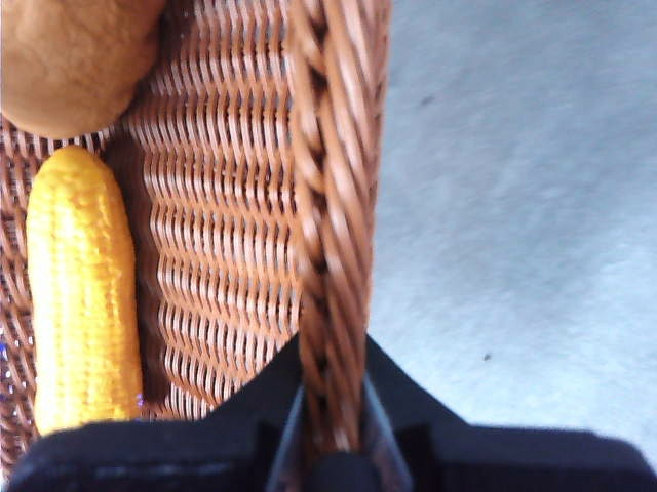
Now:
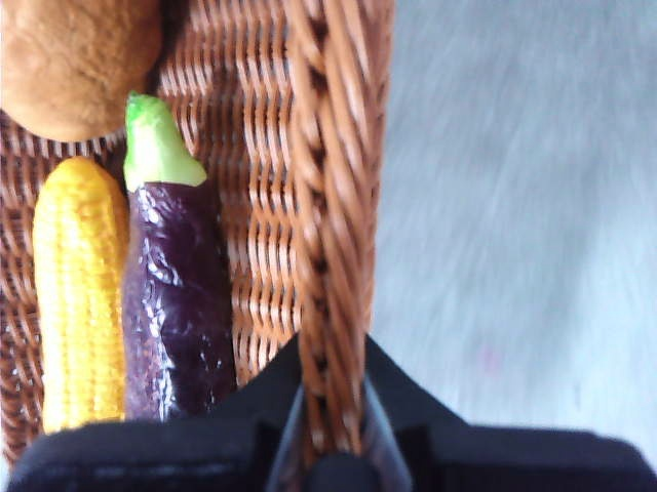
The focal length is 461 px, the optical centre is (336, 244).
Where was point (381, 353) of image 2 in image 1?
on the gripper
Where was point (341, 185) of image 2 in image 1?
moved
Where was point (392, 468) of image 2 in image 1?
on the gripper
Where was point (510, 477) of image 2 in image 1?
on the gripper
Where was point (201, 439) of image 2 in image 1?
on the gripper
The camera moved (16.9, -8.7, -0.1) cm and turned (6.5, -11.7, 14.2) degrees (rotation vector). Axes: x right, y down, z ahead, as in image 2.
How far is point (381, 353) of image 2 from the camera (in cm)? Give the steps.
In image 1: it moves with the camera, so can't triangulate
Estimated depth: about 10.7 cm
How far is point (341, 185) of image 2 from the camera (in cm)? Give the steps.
In image 1: it moved, so can't triangulate
Estimated depth: about 8.7 cm
